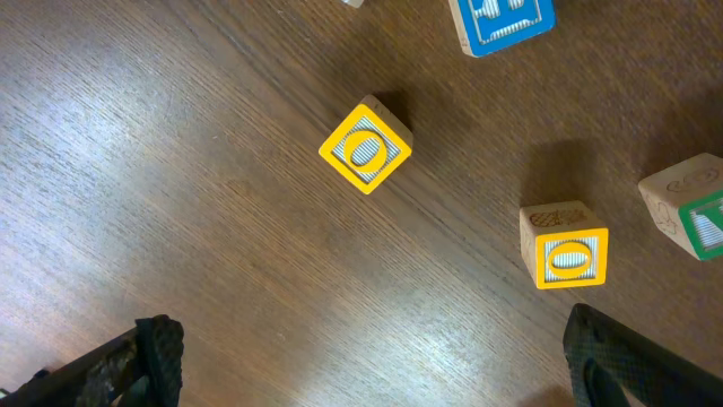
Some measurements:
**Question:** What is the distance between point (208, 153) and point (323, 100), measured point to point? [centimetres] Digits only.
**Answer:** 7.4

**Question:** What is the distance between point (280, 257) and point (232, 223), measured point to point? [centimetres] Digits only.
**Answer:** 3.6

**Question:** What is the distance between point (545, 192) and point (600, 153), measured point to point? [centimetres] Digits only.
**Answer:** 3.1

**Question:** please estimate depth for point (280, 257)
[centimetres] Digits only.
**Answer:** 22.6

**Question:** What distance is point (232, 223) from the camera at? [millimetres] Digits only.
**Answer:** 221

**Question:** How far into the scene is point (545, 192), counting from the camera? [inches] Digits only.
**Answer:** 7.3

